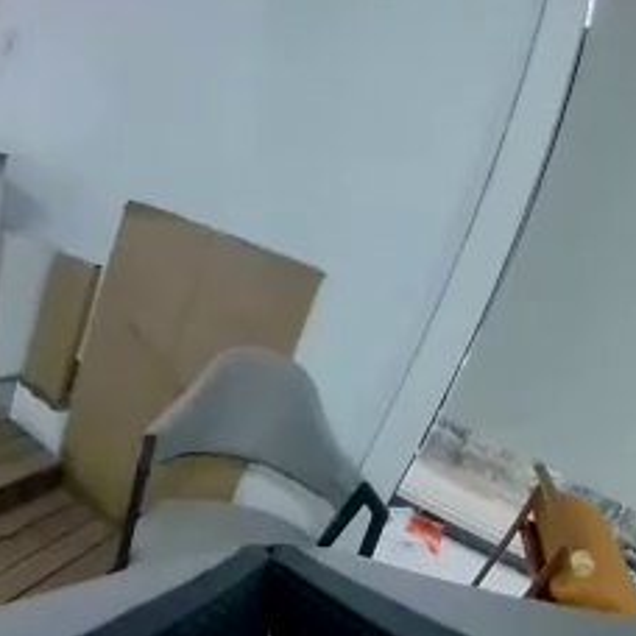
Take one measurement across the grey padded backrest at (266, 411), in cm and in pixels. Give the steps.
True size ≈ 26.6 cm
Edges: (255, 460), (281, 355)
Apparent size = √((281 - 255)² + (460 - 355)²) = 108 px
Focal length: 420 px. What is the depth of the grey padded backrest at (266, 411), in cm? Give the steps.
Distance = focal length · true size / apparent size = 420 · 26.6 / 108 = 103.4 cm
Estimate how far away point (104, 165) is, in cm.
121.4
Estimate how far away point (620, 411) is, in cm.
89.7
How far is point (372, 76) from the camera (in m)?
0.88
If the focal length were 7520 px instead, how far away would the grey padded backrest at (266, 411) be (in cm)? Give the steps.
Distance = focal length · true size / apparent size = 7520 · 26.6 / 108 = 1852.1 cm
